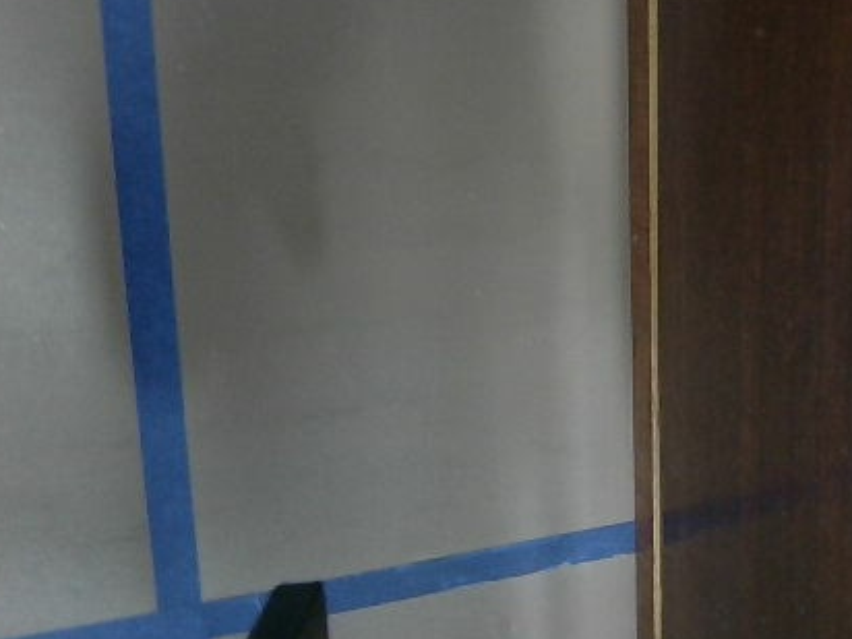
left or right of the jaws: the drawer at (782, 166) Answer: right
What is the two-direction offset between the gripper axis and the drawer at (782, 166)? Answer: 36 mm right; 71 mm up
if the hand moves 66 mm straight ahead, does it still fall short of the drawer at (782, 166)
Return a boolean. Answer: false
